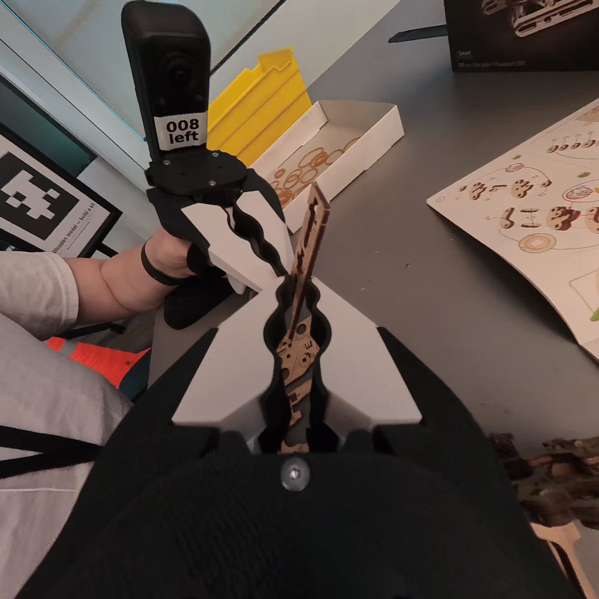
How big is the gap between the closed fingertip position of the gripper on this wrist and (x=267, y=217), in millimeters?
63

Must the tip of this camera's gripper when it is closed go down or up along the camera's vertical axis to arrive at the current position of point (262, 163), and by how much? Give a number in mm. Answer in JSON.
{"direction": "up", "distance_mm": 208}

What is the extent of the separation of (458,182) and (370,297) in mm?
123

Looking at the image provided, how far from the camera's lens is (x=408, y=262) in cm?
20.0

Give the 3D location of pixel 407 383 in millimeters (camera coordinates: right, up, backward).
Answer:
(32, -24, -73)

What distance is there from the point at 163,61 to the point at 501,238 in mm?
227

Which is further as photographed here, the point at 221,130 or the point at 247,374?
the point at 221,130

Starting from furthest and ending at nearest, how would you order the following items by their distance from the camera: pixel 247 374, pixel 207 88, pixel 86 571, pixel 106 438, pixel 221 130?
pixel 221 130, pixel 106 438, pixel 207 88, pixel 247 374, pixel 86 571

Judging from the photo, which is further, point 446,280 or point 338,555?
point 446,280

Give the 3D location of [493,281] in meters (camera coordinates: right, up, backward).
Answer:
(0.123, 0.011, -0.159)

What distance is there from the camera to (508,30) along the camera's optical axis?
0.729 ft

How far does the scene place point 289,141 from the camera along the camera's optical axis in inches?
15.95

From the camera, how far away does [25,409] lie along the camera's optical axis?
24.0cm

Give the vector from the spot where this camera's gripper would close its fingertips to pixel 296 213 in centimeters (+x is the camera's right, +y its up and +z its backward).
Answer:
(-0.2, 8.5, -13.4)

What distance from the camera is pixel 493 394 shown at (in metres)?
0.13

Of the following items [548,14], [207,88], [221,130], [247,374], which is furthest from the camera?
[221,130]

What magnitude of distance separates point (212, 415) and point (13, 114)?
1.50 metres

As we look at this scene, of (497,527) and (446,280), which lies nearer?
(497,527)

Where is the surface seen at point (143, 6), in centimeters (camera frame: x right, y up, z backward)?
(-8.2, 15.3, -13.2)

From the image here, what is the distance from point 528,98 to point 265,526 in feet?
1.12

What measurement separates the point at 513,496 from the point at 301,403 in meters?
0.15

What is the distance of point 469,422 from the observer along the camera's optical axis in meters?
0.06

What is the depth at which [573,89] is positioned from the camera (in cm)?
19.8

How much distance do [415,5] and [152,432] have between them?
741 millimetres

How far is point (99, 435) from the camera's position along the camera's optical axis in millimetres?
276

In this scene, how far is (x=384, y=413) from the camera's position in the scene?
0.07 m

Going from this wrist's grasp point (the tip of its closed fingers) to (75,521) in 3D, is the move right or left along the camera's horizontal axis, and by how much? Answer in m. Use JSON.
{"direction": "left", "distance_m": 0.041}
